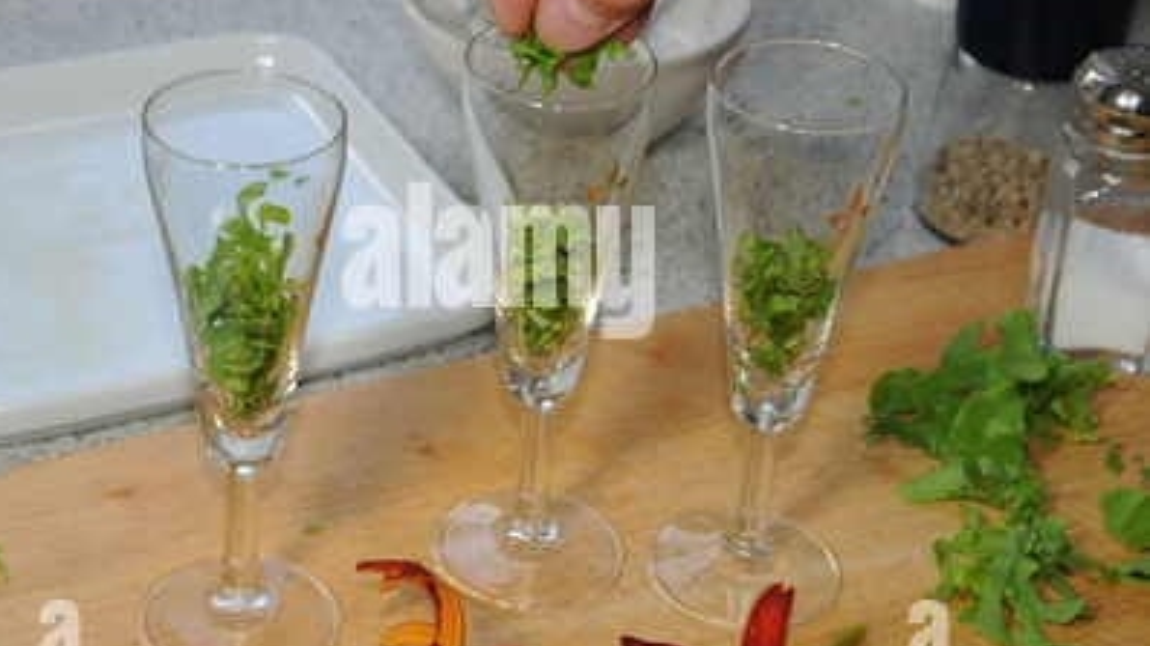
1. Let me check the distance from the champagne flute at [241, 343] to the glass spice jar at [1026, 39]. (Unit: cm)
The real-world distance between the champagne flute at [241, 343] and the glass spice jar at [1026, 39] is approximately 35.0 cm.
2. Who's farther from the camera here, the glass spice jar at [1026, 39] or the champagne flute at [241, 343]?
Between the champagne flute at [241, 343] and the glass spice jar at [1026, 39], the one that lies farther from the camera is the glass spice jar.
